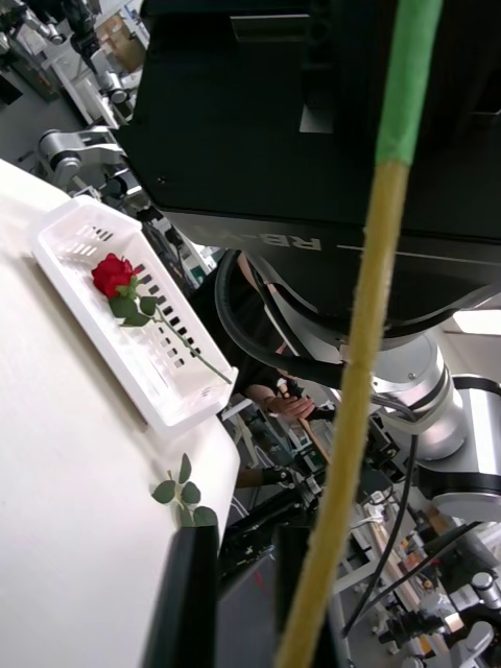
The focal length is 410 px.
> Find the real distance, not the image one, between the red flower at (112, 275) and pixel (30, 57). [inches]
201.8 inches
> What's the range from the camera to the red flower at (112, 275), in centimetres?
70.1 centimetres
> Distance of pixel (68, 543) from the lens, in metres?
0.351 metres
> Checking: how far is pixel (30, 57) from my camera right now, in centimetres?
437.0 centimetres
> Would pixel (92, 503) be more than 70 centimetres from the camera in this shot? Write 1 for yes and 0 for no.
0
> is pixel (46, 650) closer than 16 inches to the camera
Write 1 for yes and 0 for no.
1
